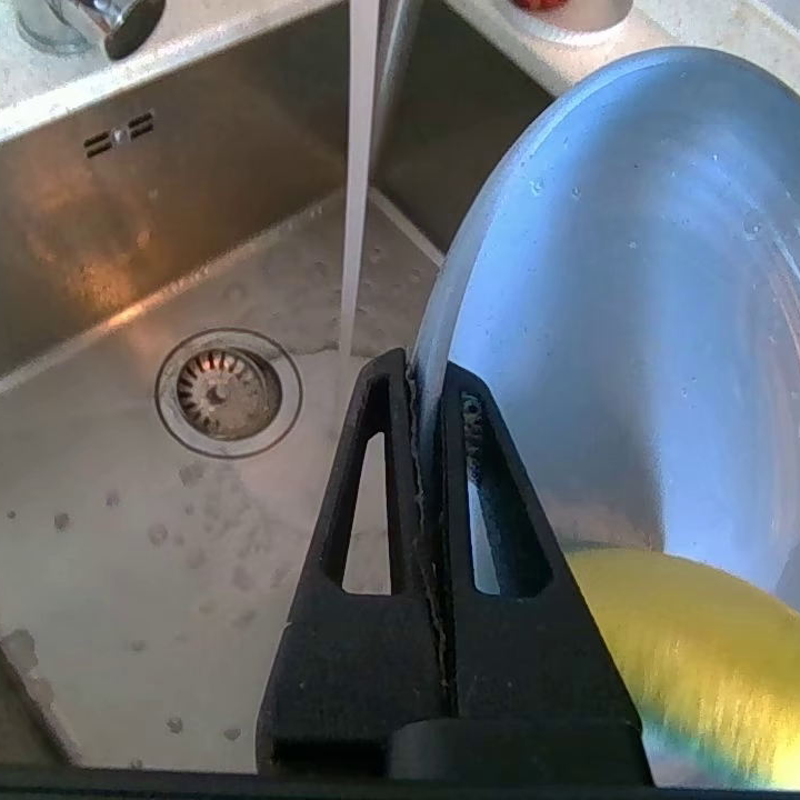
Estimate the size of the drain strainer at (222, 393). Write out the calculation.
True size ≈ 12.0 cm
Endpoints: (156, 393), (300, 393)
Size in pixels = 300 - 156 = 144 px
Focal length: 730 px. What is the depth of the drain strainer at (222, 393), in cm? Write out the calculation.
Depth = focal length × true size / size in pixels = 730 × 12.0 / 144 = 60.8 cm
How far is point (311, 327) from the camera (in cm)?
64.0
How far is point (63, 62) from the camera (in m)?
0.44
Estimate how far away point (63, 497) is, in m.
0.56
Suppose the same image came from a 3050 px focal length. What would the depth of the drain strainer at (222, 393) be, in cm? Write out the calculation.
Depth = focal length × true size / size in pixels = 3050 × 12.0 / 144 = 254.2 cm
